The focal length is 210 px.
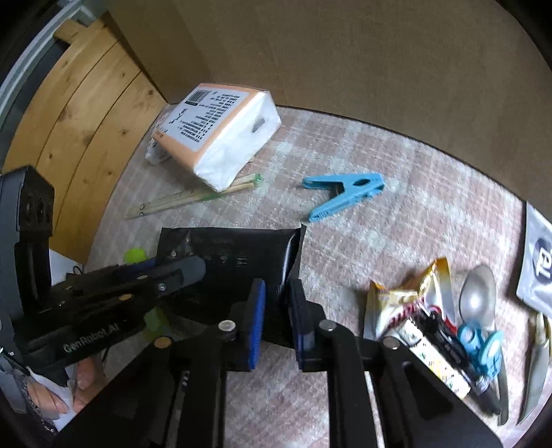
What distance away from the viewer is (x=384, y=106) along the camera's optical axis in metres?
0.116

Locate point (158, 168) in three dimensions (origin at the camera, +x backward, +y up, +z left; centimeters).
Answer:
(-23.4, 7.9, 15.0)

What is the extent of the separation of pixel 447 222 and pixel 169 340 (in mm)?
160

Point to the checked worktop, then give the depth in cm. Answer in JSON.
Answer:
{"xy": [397, 193], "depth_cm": 11.9}

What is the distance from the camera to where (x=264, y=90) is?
0.436 feet

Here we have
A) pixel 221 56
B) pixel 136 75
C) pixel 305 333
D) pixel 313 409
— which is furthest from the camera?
pixel 136 75

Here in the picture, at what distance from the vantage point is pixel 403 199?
116mm

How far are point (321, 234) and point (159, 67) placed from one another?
11.92 inches

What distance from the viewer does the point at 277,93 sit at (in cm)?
16.5

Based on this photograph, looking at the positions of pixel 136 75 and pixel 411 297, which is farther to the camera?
pixel 136 75

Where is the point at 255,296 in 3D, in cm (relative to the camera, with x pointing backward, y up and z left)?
(-9.8, -3.2, 1.0)

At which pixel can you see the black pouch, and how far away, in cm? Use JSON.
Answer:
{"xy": [227, 255], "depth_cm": 13.0}

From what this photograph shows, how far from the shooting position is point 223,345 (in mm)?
67

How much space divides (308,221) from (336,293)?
0.049m

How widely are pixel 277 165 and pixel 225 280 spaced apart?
94 mm

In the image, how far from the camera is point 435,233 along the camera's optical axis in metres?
0.103

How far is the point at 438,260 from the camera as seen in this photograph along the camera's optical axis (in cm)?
9.1

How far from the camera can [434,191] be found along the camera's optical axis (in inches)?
4.27

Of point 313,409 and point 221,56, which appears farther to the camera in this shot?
point 221,56
